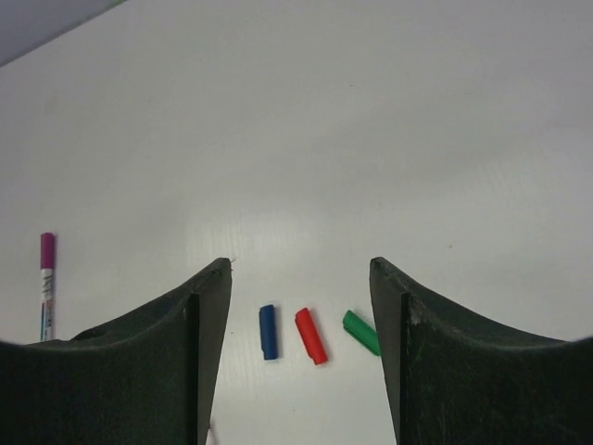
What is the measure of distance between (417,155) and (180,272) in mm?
233

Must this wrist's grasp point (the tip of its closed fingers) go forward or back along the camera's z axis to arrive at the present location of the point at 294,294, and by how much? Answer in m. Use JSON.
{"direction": "forward", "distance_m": 0.144}

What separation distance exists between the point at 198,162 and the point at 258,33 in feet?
0.490

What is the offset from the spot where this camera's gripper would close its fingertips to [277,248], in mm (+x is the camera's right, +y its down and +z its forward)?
(-20, 2, 159)

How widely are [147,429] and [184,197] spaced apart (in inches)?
11.97

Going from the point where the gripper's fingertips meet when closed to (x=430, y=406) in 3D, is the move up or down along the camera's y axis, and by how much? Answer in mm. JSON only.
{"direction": "down", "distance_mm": 23}

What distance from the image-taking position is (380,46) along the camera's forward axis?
0.321 m

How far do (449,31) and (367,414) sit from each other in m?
0.309

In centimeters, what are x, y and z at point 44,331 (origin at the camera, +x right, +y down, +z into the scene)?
(-27.0, 10.9, 37.6)

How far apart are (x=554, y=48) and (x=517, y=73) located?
0.030 meters

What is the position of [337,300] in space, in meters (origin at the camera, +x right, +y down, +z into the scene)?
(0.027, 0.056, 0.280)

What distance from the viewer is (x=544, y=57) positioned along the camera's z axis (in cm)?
26.8

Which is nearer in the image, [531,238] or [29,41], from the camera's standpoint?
[531,238]

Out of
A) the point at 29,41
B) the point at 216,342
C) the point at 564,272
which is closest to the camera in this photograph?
the point at 216,342

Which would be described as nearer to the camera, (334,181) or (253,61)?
(334,181)

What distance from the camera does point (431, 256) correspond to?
10.37 inches

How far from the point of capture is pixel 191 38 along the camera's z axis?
412 millimetres

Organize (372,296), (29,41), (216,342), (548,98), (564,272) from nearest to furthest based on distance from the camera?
(216,342) < (372,296) < (564,272) < (548,98) < (29,41)

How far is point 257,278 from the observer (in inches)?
12.15

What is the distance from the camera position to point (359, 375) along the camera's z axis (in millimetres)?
261

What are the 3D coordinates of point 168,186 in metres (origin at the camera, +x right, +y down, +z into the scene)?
(-0.137, -0.041, 0.370)

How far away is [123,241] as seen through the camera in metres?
0.373

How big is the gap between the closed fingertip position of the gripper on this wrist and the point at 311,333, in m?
0.139

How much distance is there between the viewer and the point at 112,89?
44.0cm

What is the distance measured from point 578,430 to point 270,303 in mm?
267

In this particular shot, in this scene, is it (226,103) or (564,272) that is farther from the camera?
(226,103)

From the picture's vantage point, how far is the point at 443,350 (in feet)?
0.231
